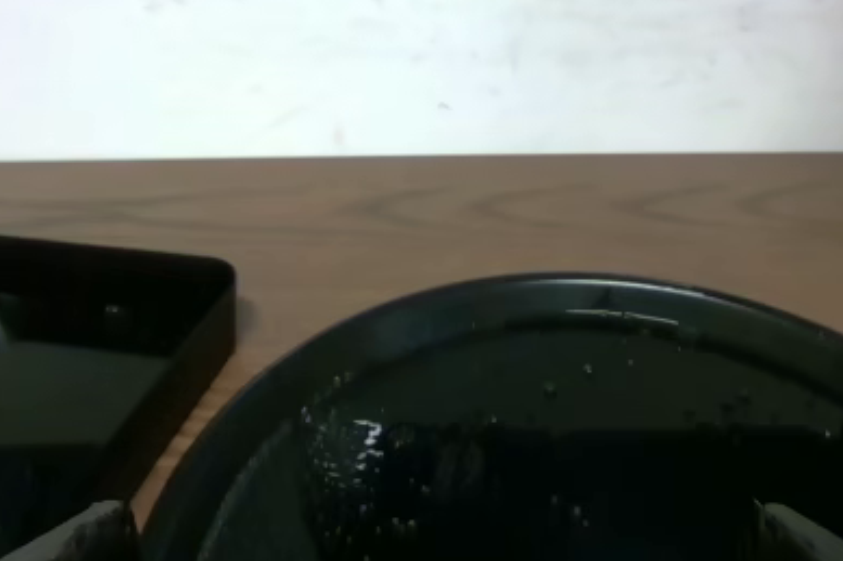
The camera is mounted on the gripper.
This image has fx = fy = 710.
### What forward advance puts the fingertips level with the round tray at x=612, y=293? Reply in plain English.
The along-axis distance from the fingertips to the round tray at x=612, y=293 works out to 0.287m.

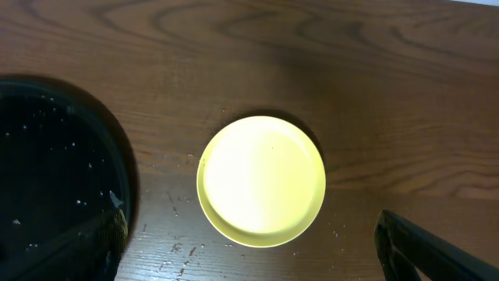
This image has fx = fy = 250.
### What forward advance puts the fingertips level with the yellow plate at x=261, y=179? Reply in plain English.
The along-axis distance from the fingertips to the yellow plate at x=261, y=179 works out to 0.252m.

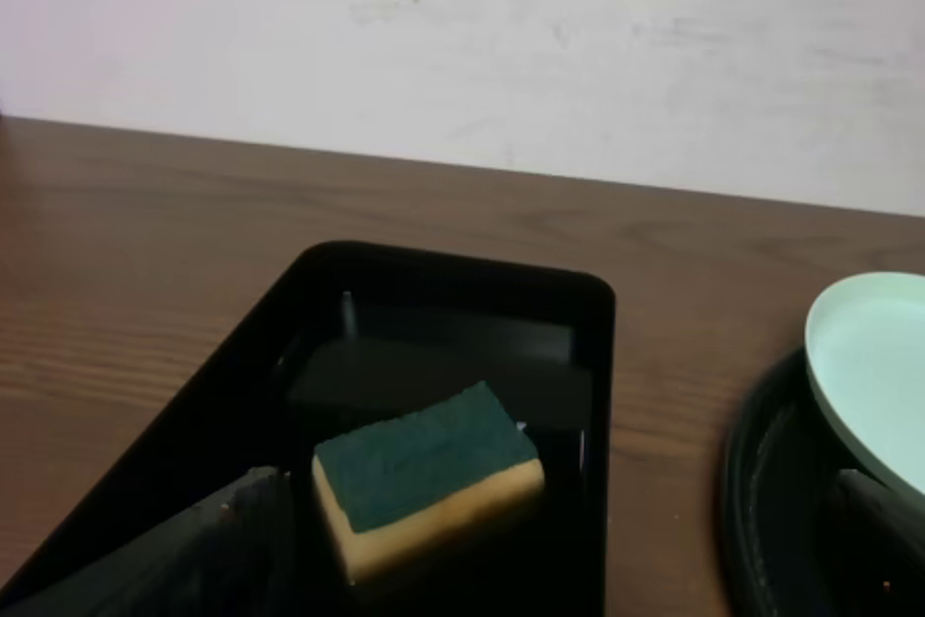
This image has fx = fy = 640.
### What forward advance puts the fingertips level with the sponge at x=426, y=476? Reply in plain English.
The along-axis distance from the fingertips to the sponge at x=426, y=476 works out to 0.129m.

